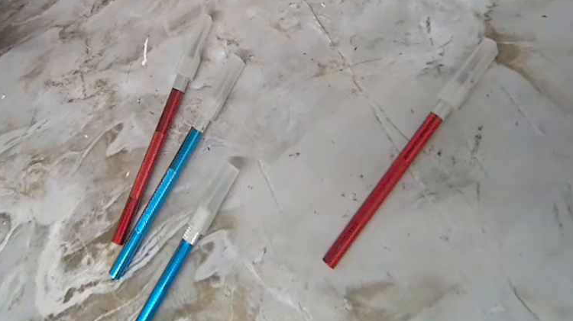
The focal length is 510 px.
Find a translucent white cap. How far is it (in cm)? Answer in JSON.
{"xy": [451, 97], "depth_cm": 27.3}
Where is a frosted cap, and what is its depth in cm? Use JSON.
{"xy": [232, 72], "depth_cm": 31.3}
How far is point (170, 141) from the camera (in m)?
0.320
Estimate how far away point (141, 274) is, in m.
0.301
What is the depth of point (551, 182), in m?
0.256
